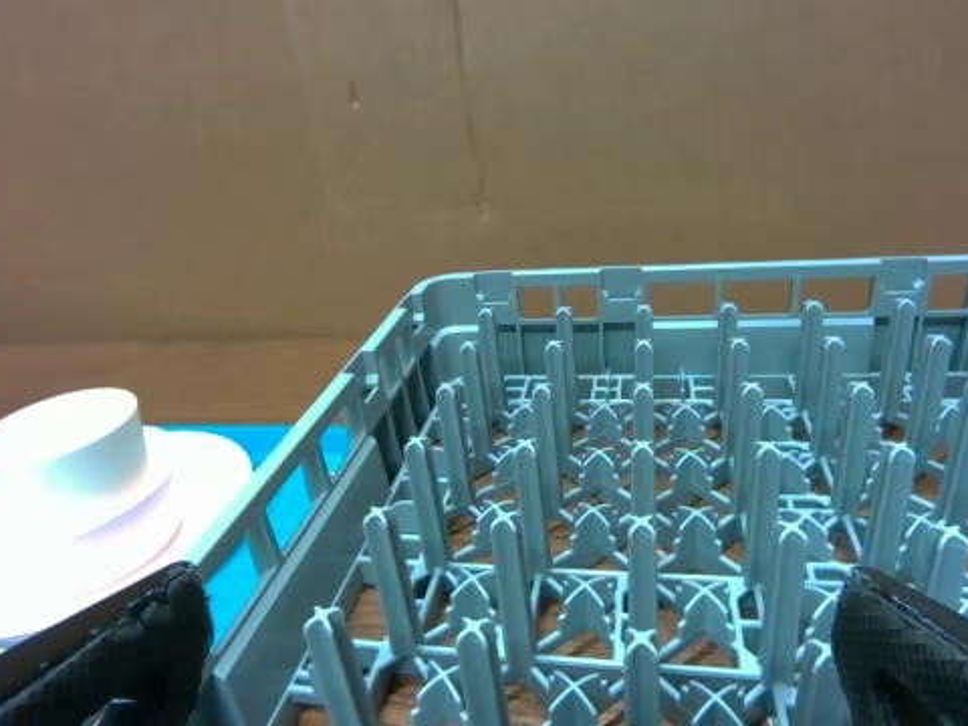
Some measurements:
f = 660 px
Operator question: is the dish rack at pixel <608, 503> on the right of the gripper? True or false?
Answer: True
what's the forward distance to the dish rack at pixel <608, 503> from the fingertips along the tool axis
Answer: 9.7 inches forward.
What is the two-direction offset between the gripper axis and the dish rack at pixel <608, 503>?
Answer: 2.0 inches right and 6.6 inches down.
